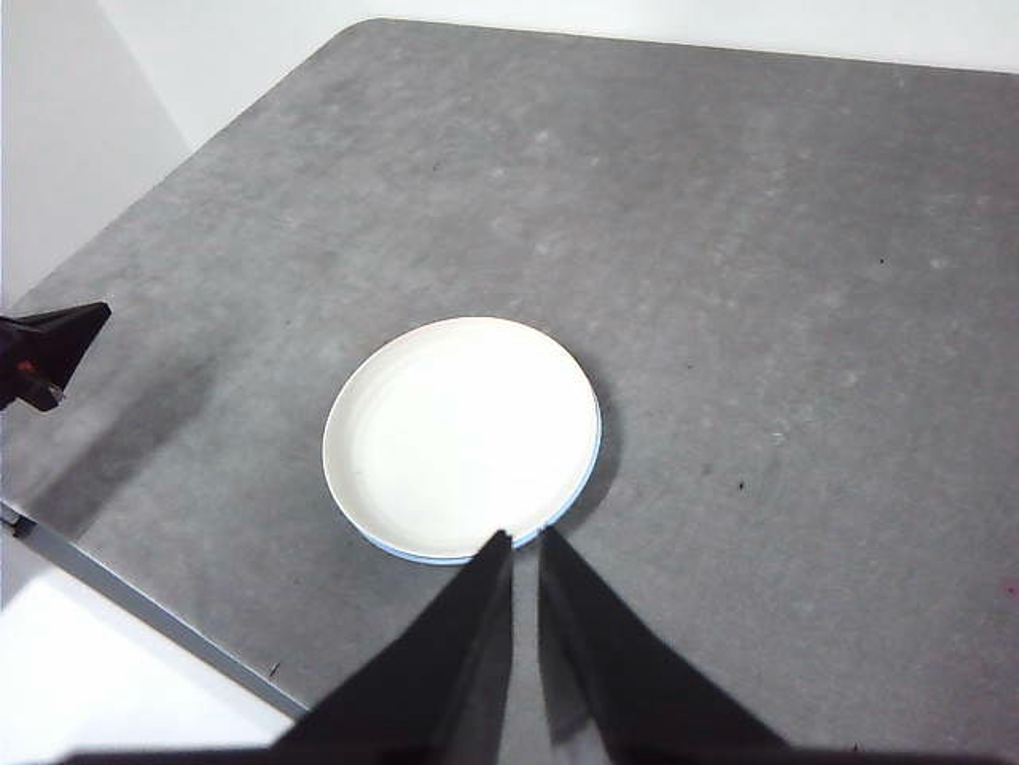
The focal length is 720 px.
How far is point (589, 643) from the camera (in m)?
0.08
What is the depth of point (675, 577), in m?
0.45
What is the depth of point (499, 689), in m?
0.10
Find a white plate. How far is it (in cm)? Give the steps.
Position in the image: (465, 431)
Edges: (326, 478), (597, 399)
Apparent size = √((597 − 326)² + (478 − 399)²) = 282 px
Real size ≈ 20.6 cm
Depth = focal length × real size / apparent size = 720 × 20.6 / 282 = 52.6 cm
